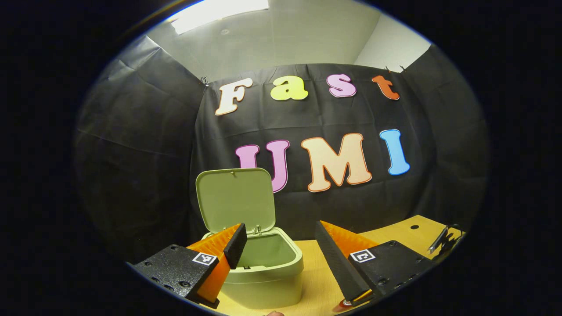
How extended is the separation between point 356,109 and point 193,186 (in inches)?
42.60

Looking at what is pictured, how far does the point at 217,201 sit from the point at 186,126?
2.241ft

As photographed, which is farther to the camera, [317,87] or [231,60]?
[231,60]

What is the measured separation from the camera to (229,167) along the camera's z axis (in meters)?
0.736

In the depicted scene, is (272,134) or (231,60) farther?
(231,60)

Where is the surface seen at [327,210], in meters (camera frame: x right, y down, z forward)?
(0.228, 0.282, 0.627)

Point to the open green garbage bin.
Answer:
[268, 268]

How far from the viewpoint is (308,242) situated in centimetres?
60.6

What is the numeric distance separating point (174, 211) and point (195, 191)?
0.687 feet

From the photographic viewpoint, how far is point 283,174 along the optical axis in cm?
68.5

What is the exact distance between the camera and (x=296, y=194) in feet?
2.174

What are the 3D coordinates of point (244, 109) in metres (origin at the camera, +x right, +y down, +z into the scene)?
(-0.222, -0.357, 0.782)

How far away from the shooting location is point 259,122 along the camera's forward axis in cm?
75.1

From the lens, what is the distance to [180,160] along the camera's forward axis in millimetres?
642

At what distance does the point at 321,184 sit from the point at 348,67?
3.100ft

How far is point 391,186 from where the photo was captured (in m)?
0.563

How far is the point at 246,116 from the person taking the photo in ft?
2.531

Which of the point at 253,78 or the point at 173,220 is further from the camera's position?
the point at 253,78
